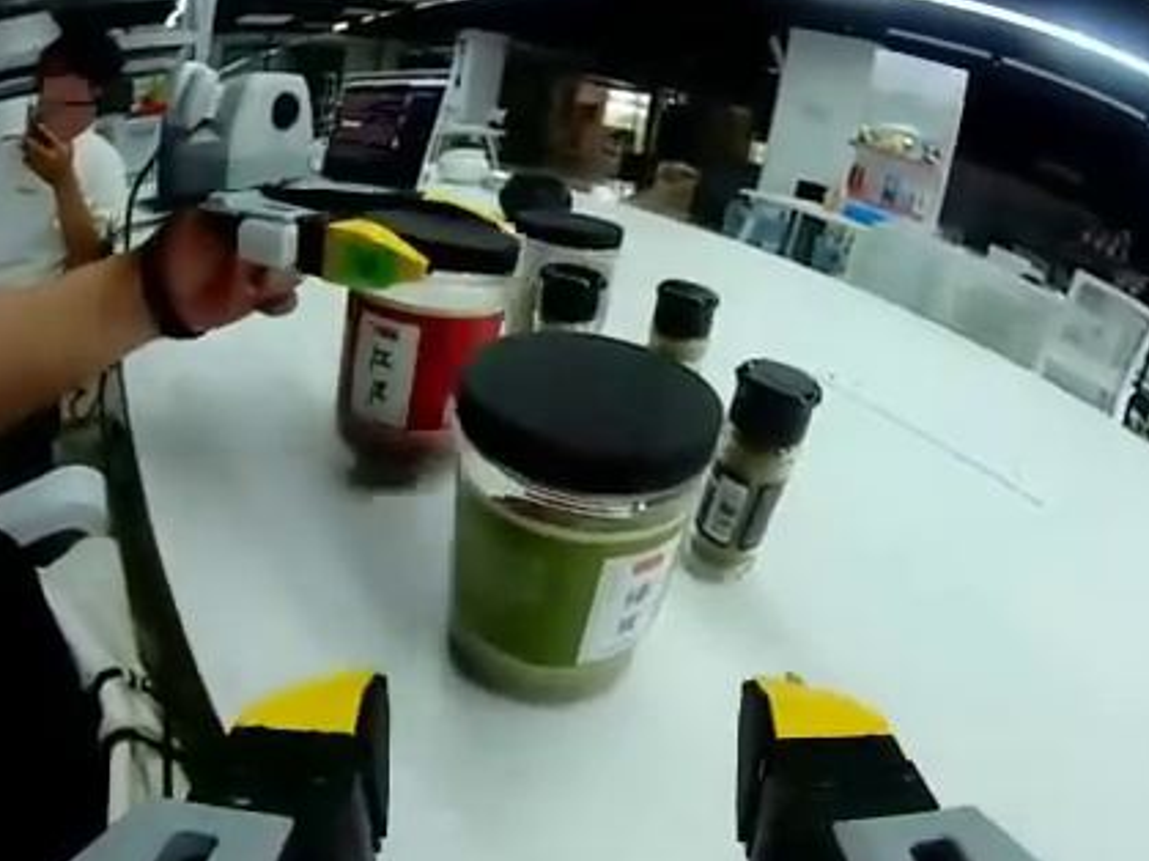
If you ran a tape measure from the lens to each object, which of the small spice bottle at (777,401) or the jar at (588,437) would give the smaller reading?
Answer:
the jar
One person says the jar at (588,437) is left of the small spice bottle at (777,401) in the camera view; another says right. Which word did the mistaken person use: right or left?
Answer:
right
Does `assert z(the jar at (588,437)) >= z(the small spice bottle at (777,401))` pass, with z the distance along the camera's optical axis?
Answer:
no
If a scanner swept across the photo starting from its left edge, which would it reach first, the small spice bottle at (777,401) or the jar at (588,437)?
Answer:
the jar
